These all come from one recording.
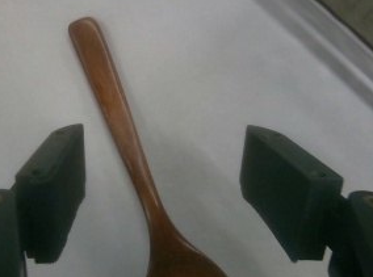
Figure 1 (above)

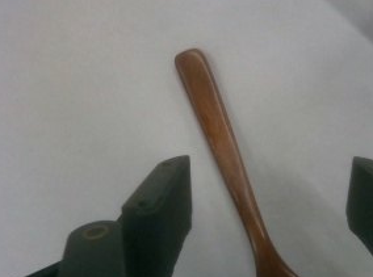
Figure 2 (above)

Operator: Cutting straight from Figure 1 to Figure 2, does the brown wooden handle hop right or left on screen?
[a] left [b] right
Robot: b
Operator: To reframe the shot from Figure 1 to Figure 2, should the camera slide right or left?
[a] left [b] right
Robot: a
